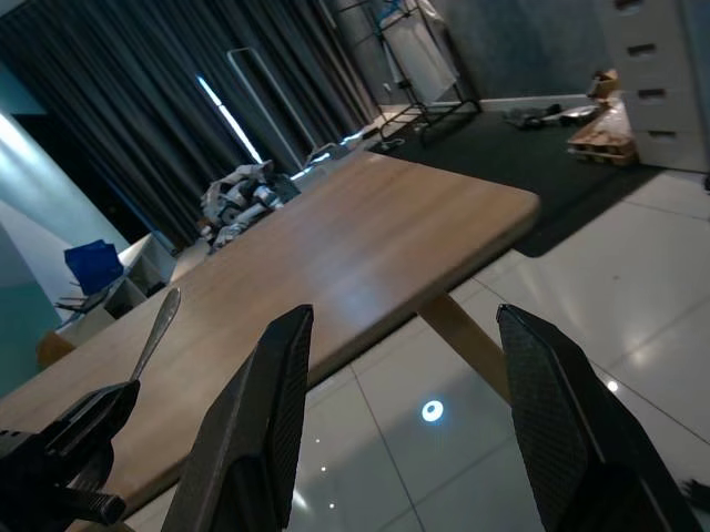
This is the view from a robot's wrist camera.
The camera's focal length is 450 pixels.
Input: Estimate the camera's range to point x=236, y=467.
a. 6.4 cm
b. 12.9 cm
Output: a. 6.4 cm
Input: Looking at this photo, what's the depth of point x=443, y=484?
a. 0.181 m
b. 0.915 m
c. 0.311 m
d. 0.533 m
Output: b. 0.915 m
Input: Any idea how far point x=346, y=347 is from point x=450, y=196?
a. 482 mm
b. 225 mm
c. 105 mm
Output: b. 225 mm
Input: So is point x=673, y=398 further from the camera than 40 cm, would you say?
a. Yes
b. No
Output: a. Yes
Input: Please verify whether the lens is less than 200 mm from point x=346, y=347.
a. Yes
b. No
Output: b. No
